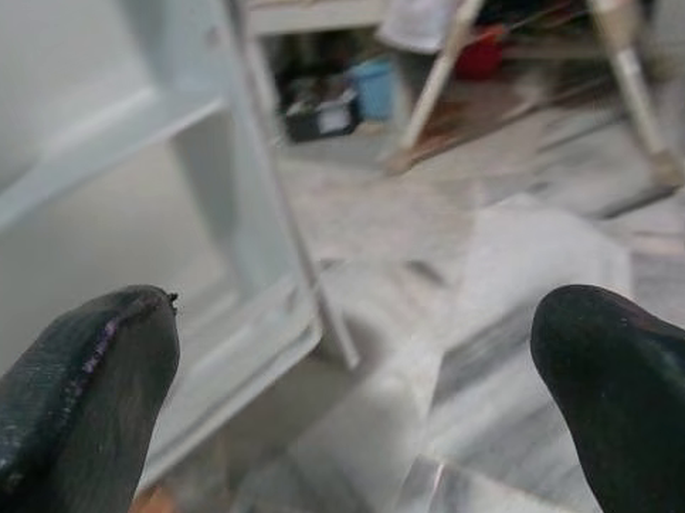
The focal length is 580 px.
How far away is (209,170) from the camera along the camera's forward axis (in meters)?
0.603

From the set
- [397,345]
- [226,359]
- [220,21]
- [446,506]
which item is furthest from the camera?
[397,345]

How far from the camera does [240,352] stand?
2.284 feet

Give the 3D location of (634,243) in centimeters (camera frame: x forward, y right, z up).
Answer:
(118.4, 58.8, 2.6)

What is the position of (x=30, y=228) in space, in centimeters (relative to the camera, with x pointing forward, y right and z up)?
(46.0, -25.2, 2.2)

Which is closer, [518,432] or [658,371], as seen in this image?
[658,371]

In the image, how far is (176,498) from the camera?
90.5 centimetres

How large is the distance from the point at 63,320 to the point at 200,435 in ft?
2.083

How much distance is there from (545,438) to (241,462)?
485 mm

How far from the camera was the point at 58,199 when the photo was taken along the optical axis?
463 mm

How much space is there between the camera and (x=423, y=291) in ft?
3.852

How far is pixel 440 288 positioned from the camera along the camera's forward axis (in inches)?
46.09

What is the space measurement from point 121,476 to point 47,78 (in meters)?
0.491

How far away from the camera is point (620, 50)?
4.039 ft

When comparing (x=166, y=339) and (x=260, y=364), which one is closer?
(x=166, y=339)

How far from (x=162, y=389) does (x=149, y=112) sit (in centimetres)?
48.6

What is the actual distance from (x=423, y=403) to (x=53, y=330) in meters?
0.945

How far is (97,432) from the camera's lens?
0.219 feet

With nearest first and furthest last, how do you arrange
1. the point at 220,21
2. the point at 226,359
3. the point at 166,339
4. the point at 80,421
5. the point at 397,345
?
the point at 80,421, the point at 166,339, the point at 220,21, the point at 226,359, the point at 397,345

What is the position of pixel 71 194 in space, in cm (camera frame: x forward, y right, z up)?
(47.4, -22.4, 5.1)

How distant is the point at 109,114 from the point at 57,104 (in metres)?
0.046

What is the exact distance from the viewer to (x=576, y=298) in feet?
0.318

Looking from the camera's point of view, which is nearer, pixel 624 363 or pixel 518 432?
pixel 624 363
